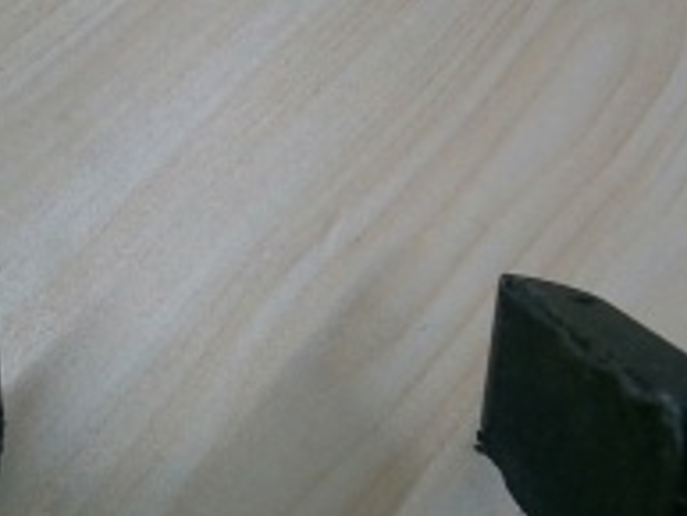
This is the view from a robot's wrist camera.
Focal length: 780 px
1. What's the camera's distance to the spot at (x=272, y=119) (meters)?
0.139
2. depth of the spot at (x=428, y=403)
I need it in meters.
0.125
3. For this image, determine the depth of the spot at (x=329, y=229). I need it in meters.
0.133
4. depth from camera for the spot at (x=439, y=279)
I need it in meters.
0.135
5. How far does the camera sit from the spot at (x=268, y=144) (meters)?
0.137
